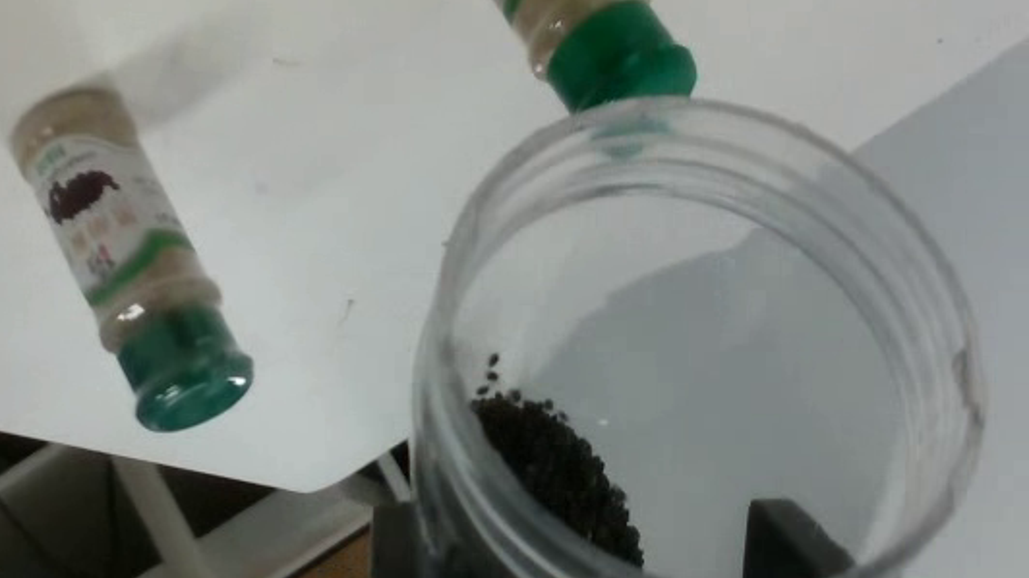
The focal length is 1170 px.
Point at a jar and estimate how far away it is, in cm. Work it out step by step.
Location: (128, 250)
Edge pixels: (56, 97), (209, 418)
Apparent span = sqrt((209 - 56)**2 + (418 - 97)**2) = 356 px
Physical span ~ 10.8 cm
Depth = focal length * physical span / apparent span = 1170 * 10.8 / 356 = 35.5 cm
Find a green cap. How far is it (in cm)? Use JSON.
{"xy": [184, 364], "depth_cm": 33.1}
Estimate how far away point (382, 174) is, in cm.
49.5
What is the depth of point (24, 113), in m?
0.36
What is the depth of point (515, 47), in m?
0.46
